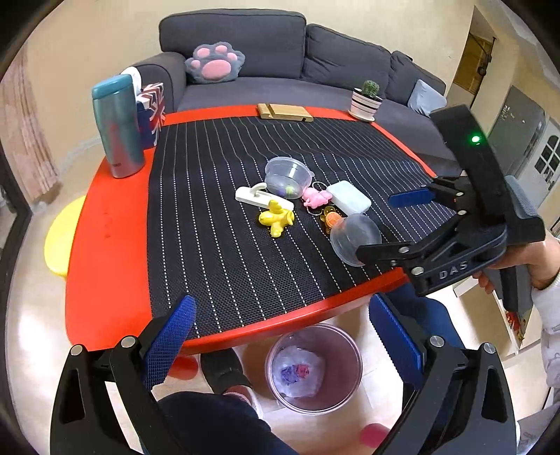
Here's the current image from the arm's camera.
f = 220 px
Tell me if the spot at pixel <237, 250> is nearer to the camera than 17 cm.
No.
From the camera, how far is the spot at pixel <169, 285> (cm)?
18.1 cm or so.
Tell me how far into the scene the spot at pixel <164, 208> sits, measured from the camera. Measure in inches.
9.4 in or so.
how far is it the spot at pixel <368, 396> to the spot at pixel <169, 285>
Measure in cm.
68.2 cm
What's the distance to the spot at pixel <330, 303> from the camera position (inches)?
Close to 7.7 in.
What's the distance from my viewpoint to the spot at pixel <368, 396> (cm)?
Roughly 50.1 cm from the viewpoint.
